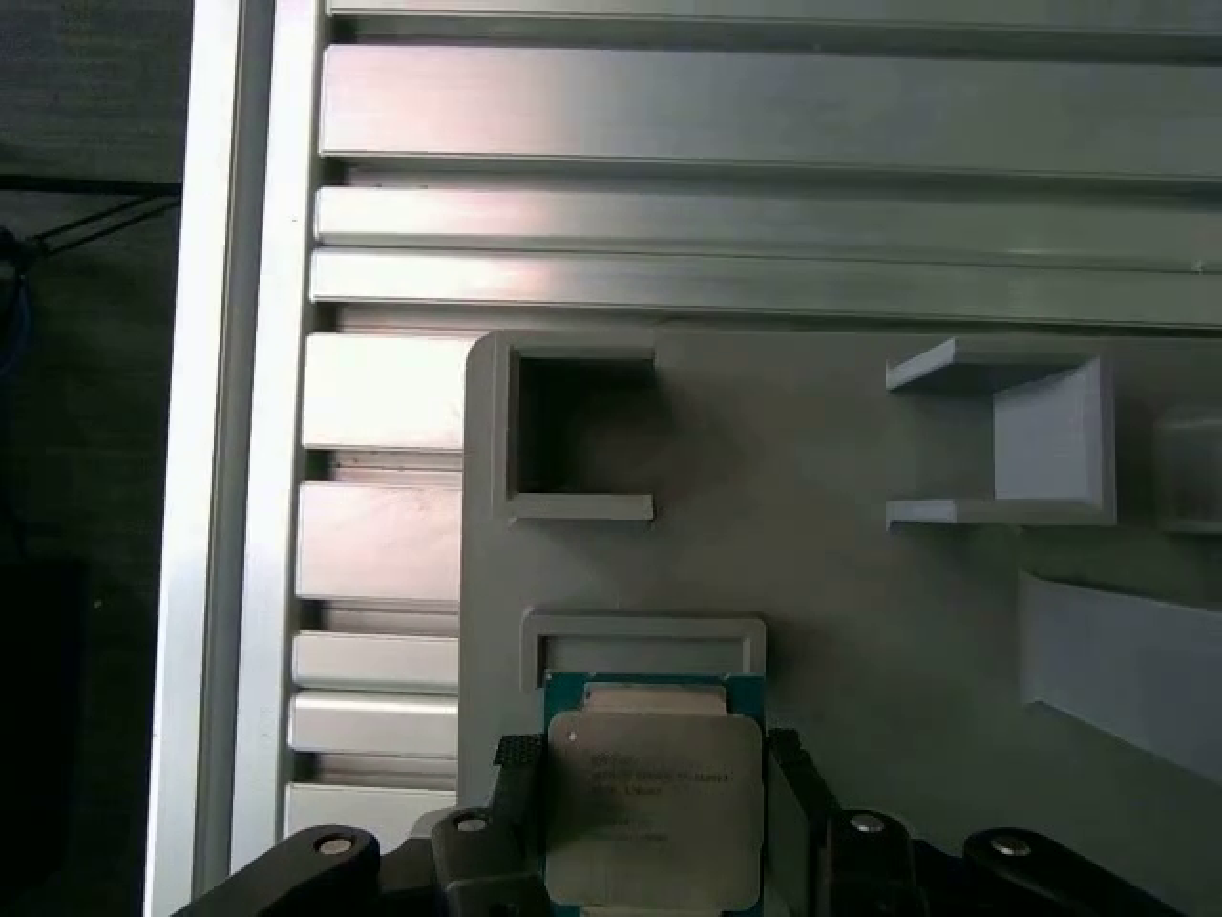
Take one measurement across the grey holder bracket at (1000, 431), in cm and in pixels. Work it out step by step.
Real size ~ 3.8 cm
Endpoints: (999, 338), (1001, 522)
Apparent size = sqrt((1001 - 999)**2 + (522 - 338)**2) = 184 px
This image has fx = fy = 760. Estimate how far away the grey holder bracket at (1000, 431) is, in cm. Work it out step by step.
Depth = focal length * real size / apparent size = 760 * 3.8 / 184 = 15.7 cm
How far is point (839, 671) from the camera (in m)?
0.190
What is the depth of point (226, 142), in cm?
20.5
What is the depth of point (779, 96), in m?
0.203
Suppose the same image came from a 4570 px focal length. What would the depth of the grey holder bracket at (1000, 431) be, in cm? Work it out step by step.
Depth = focal length * real size / apparent size = 4570 * 3.8 / 184 = 94.4 cm
